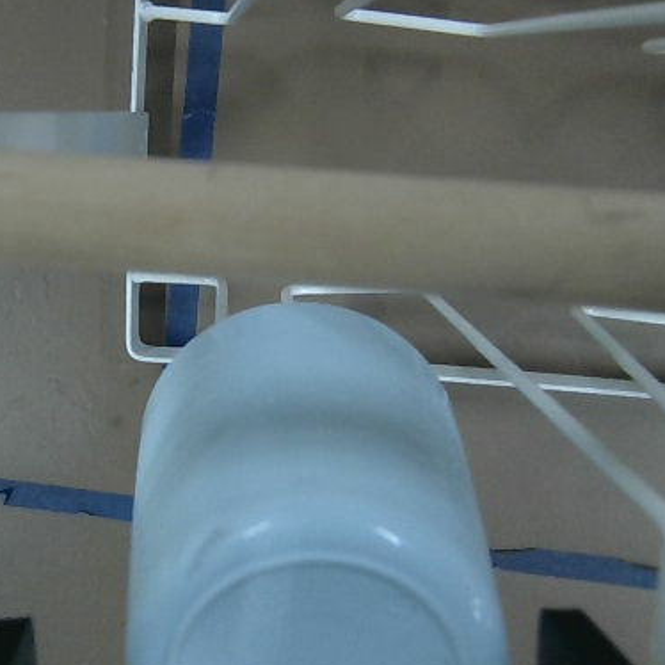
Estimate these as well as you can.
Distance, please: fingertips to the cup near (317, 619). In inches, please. 1.8
